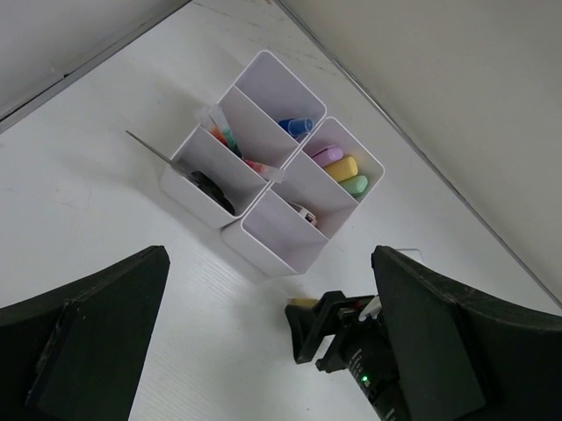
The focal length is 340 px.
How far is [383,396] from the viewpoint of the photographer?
0.301 meters

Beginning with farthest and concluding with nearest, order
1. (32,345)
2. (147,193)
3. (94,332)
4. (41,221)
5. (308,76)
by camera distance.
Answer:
(308,76)
(147,193)
(41,221)
(94,332)
(32,345)

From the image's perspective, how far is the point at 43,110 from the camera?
36.4 centimetres

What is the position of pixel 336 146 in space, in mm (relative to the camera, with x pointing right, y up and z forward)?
(62, 80, 402)

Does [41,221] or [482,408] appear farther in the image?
[41,221]

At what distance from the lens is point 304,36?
0.581 meters

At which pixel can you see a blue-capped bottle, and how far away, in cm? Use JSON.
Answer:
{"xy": [297, 127], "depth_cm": 38.8}

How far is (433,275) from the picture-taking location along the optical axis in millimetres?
104

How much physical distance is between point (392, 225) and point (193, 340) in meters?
0.363

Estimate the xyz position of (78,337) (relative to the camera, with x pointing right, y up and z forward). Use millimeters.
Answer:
(-52, -31, 86)

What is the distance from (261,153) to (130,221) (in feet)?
0.550

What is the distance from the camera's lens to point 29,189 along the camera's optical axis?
1.118ft

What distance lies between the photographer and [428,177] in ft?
2.136

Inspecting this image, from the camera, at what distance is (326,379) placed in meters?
0.447

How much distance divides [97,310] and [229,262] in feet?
1.086

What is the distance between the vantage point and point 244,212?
1.200 feet

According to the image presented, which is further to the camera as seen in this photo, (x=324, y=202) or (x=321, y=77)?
(x=321, y=77)
